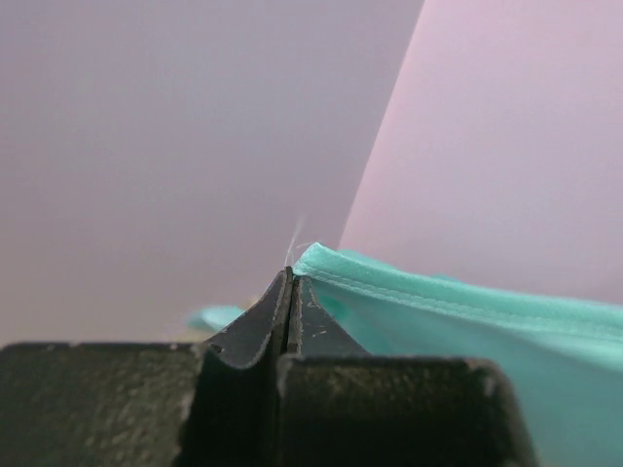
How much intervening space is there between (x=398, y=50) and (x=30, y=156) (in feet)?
1.918

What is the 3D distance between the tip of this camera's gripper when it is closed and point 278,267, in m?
0.649

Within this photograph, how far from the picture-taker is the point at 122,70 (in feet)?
1.234

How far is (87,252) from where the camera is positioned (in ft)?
1.510

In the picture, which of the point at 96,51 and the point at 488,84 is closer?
the point at 96,51

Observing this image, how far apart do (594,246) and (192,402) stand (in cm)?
69.3

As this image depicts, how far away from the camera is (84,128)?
38.2 centimetres

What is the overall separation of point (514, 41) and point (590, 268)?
0.364m

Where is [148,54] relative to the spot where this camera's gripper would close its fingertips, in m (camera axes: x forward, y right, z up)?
(0.237, -0.159, 0.203)

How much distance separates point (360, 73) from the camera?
2.084 feet

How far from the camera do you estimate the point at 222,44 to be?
435mm

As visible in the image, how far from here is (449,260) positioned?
745 millimetres

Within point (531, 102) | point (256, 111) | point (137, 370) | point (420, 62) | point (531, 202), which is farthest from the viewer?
point (420, 62)

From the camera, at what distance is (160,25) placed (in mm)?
378

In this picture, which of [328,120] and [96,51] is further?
[328,120]

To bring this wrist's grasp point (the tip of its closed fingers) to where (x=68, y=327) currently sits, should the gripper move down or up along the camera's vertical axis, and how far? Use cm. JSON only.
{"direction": "down", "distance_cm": 10.4}

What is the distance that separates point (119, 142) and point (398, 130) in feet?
1.691

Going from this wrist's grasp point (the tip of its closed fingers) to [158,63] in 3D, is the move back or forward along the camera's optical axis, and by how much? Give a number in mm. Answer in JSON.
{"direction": "forward", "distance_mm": 248}

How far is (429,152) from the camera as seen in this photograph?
2.332ft

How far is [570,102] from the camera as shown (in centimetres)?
53.9

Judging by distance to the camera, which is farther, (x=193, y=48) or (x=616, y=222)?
(x=616, y=222)

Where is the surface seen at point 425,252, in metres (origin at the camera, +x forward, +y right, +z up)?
(0.777, 0.236, -0.034)

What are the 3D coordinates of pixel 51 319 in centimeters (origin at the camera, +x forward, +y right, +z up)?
(47.7, -32.8, -10.6)

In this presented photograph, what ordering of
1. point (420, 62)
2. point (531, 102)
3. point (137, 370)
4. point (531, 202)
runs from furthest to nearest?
1. point (420, 62)
2. point (531, 202)
3. point (531, 102)
4. point (137, 370)

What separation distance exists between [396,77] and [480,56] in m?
0.157

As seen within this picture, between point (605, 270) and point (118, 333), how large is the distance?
0.742 meters

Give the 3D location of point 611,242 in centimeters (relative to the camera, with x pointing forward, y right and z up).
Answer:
(55.3, 44.3, -1.0)
